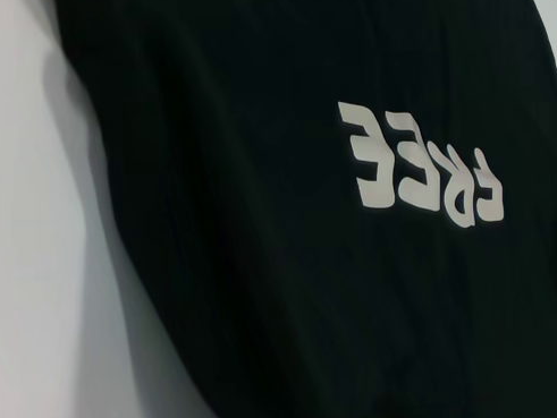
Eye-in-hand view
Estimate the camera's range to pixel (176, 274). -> That's 21.6 cm.
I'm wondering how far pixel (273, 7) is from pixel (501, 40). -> Roughly 26.0 cm in a straight line.
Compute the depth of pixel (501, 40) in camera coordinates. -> Pixel (501, 40) sits about 50.4 cm away.
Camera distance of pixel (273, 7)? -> Around 30.5 cm.
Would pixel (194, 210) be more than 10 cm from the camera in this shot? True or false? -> true
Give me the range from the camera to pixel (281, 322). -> Depth: 22.4 cm.
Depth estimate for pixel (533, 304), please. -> Around 39.7 cm.
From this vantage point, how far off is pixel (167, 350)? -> Close to 20.9 cm.
